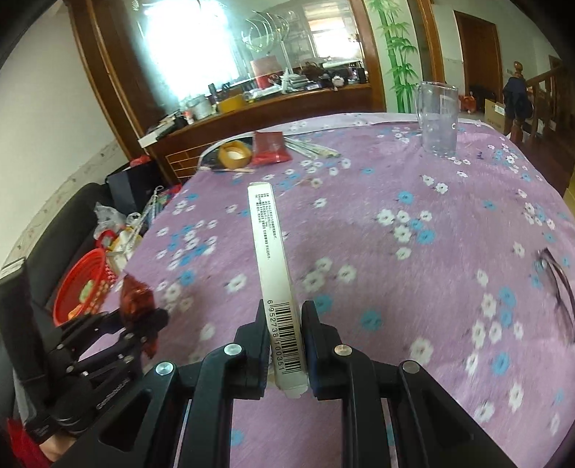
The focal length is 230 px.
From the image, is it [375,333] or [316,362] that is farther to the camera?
[375,333]

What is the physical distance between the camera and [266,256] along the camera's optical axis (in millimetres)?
108

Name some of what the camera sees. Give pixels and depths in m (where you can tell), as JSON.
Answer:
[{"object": "wrapper", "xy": [134, 295], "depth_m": 0.147}, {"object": "clear plastic mug", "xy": [439, 120]}, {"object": "flat white medicine box", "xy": [269, 251], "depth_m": 0.109}, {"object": "basket", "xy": [83, 291]}]

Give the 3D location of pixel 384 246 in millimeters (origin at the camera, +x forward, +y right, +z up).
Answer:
(243, 114, -14)

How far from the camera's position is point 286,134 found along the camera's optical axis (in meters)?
0.584

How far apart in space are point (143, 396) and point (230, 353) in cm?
3.7

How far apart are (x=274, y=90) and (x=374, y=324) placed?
0.883 m

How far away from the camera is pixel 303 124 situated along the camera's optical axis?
0.604 metres

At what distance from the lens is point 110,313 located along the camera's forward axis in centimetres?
15.1

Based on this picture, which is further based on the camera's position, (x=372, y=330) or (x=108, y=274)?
(x=108, y=274)

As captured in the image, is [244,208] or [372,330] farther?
[244,208]

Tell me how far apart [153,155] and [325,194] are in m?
1.215

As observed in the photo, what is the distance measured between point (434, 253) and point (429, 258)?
0.036ft

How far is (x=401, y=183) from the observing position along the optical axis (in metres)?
0.320

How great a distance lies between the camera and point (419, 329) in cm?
16.3

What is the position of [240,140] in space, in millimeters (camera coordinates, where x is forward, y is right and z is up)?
(552, -124, 250)

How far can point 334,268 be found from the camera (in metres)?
0.240

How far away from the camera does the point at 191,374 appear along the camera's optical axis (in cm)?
6.4
